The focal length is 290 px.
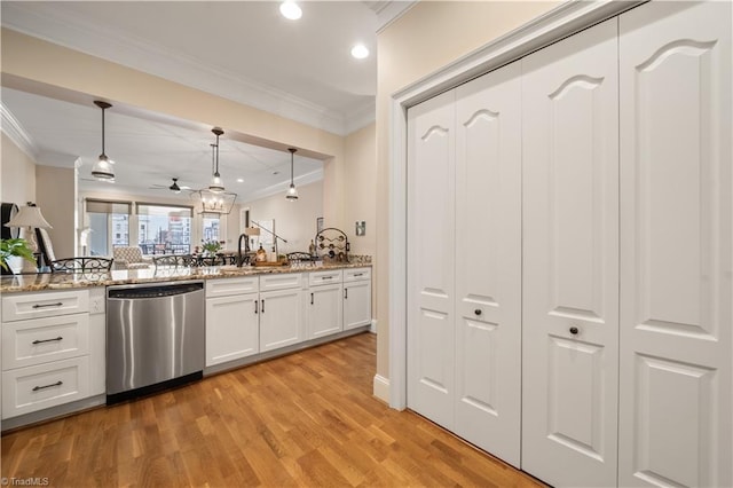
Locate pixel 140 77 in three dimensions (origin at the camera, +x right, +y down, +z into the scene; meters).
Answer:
(-2.07, -1.52, 2.68)

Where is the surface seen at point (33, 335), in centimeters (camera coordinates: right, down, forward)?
(-216, 59, 191)

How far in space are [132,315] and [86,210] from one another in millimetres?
8888

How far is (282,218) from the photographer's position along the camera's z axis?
845 cm

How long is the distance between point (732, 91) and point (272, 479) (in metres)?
2.47

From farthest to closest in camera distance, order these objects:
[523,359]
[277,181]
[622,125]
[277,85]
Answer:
1. [277,181]
2. [277,85]
3. [523,359]
4. [622,125]

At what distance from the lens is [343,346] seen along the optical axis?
11.3 ft

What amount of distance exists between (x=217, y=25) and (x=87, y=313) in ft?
8.01

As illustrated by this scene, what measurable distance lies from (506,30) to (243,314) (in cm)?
290

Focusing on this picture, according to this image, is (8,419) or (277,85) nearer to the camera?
(8,419)

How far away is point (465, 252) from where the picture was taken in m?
1.76

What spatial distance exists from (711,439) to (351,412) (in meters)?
1.75

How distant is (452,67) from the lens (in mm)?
1732

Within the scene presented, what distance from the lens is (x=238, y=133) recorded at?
332cm

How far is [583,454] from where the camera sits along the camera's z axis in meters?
1.33

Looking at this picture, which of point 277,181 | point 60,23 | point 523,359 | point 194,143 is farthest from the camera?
point 277,181

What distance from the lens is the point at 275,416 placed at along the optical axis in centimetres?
202

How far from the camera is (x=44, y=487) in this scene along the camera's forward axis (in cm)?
142

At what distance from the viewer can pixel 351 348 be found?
3.36 m

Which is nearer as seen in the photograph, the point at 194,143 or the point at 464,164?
the point at 464,164

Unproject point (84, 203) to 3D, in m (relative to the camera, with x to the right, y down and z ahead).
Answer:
(-8.03, -1.16, 8.36)

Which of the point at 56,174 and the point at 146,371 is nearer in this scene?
the point at 146,371

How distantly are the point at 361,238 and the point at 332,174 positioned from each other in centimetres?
106
